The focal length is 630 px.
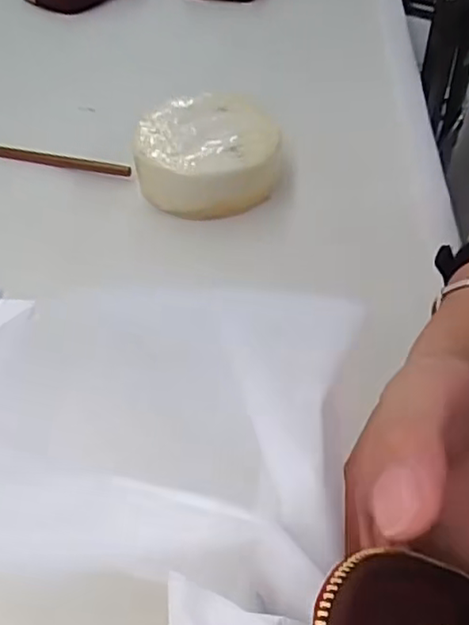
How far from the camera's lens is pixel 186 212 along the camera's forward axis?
16.36 inches

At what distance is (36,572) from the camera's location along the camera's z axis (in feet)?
0.486

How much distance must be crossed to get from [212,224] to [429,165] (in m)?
0.146

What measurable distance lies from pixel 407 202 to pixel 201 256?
5.46 inches

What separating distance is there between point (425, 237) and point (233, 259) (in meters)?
0.125

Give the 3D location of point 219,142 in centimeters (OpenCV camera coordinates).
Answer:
(-1.0, -10.9, 41.3)

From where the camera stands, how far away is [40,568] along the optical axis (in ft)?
0.486

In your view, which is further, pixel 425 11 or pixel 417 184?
pixel 425 11

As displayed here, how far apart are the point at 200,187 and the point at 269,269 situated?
0.074 m

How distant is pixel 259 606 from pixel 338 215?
292mm

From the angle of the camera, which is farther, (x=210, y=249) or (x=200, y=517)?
(x=210, y=249)

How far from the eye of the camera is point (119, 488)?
16.3 cm

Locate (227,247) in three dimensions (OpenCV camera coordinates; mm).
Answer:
(-5, -43, 426)

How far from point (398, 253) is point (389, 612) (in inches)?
11.53

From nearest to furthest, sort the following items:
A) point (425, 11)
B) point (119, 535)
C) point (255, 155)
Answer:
point (119, 535), point (255, 155), point (425, 11)

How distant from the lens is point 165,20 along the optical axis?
762 mm

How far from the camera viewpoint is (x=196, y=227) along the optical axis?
1.394ft

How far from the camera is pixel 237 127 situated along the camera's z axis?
424 millimetres

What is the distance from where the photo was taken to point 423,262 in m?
0.414

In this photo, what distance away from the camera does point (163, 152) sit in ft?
1.325

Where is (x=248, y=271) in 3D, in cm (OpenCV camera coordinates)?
(0.9, -2.8, 43.3)

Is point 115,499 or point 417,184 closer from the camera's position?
point 115,499

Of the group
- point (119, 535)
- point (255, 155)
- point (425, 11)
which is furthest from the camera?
point (425, 11)
